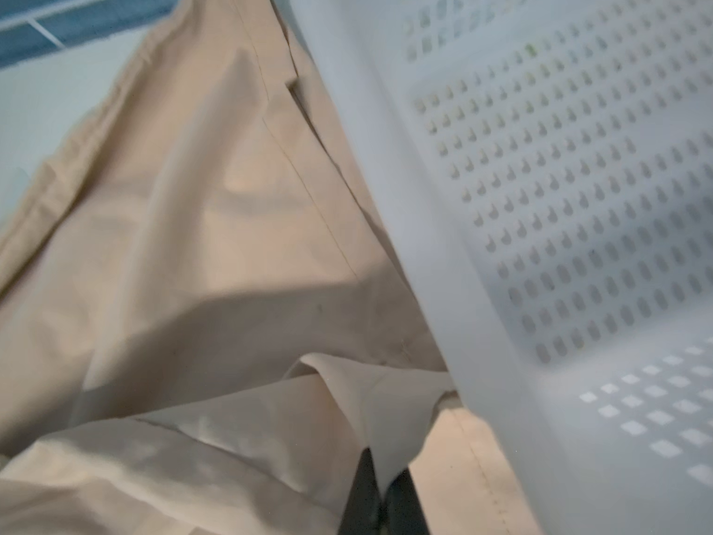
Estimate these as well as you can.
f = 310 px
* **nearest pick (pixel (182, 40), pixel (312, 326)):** Pixel (312, 326).
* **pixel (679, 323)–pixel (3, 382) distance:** 386 mm.
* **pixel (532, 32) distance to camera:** 201 mm.
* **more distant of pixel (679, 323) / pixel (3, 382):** Pixel (3, 382).
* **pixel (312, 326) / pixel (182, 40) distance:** 231 mm.
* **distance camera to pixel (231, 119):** 234 mm.
